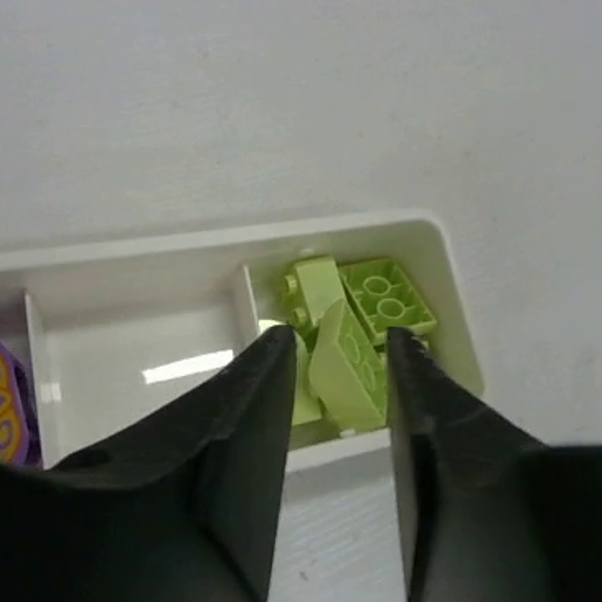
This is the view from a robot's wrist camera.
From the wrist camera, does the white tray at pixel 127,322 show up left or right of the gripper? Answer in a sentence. It's left for the white tray.
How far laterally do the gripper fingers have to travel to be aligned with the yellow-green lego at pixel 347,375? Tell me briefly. About 0.5 cm to the left, I think.
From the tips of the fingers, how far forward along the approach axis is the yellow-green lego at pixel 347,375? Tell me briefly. Still 4.7 cm.
